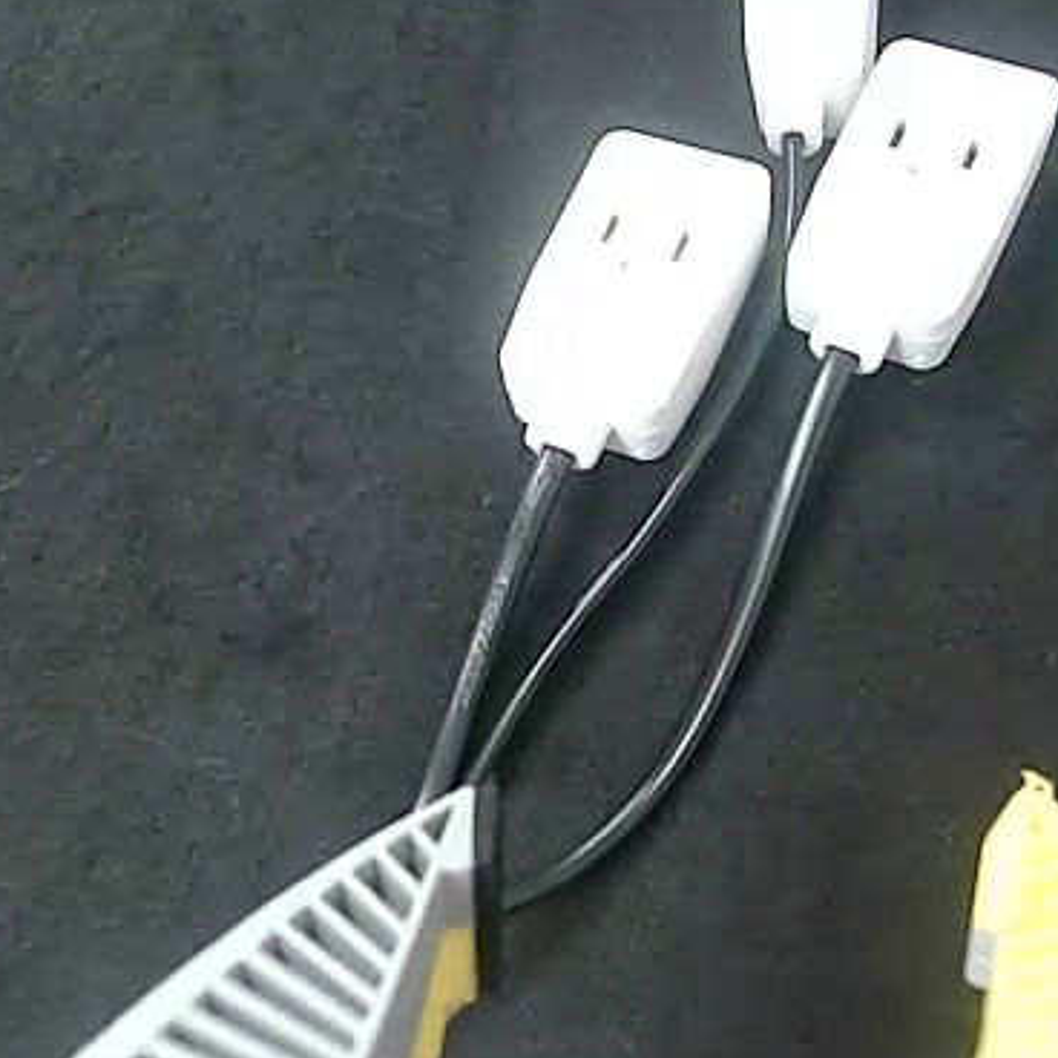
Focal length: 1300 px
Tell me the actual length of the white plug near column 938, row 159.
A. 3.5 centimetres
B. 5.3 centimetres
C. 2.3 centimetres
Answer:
B
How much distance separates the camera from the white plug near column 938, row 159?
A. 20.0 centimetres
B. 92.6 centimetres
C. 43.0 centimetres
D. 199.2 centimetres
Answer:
A
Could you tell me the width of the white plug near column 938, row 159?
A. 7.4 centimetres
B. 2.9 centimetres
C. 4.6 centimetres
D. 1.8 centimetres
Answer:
B
